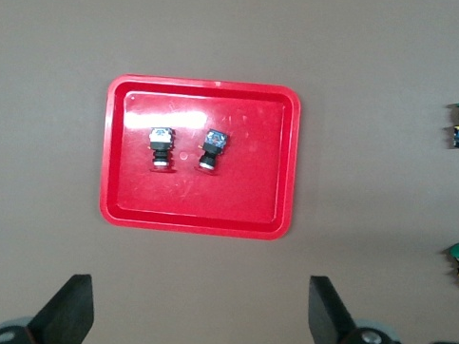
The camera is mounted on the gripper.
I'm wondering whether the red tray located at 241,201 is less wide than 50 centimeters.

Yes.

